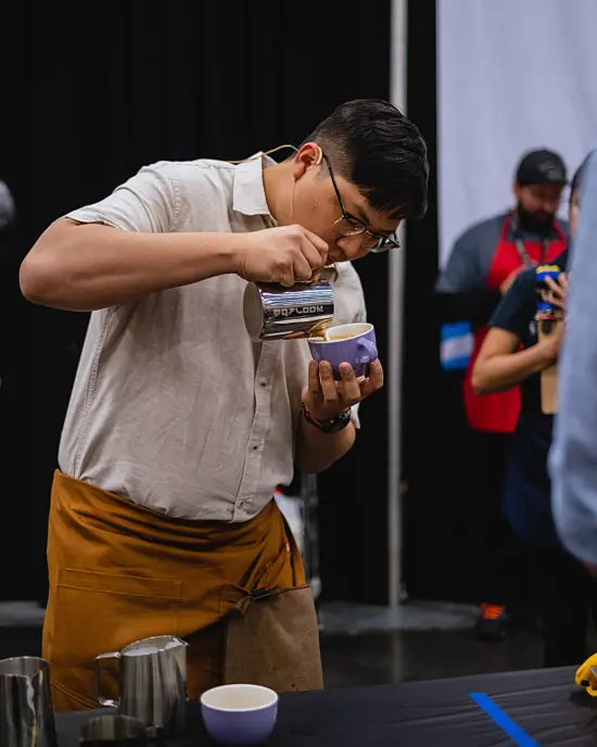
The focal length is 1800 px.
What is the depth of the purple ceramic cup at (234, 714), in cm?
216.9
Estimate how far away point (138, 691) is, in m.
2.207
